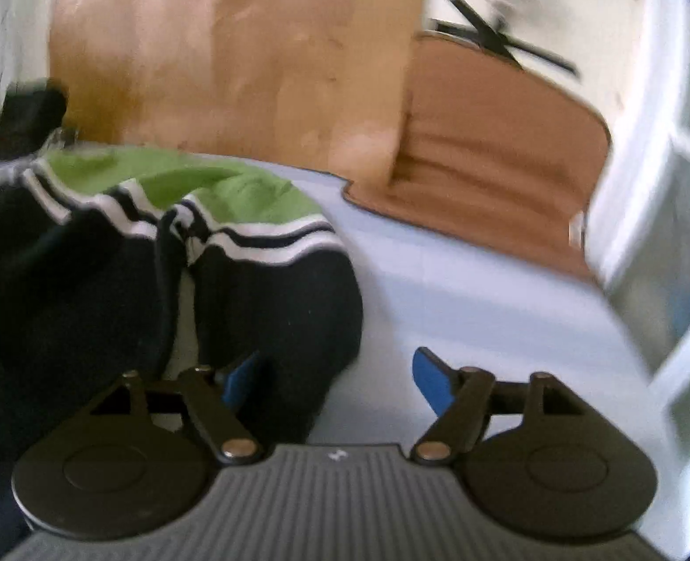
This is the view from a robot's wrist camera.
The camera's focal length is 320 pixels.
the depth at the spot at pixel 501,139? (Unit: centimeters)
40.6
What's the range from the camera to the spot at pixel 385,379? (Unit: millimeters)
192
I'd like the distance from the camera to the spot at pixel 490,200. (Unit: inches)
17.5
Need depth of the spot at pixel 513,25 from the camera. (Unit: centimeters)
31.7
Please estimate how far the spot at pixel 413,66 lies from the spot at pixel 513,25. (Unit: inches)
6.5
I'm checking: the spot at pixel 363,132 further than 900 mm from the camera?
No
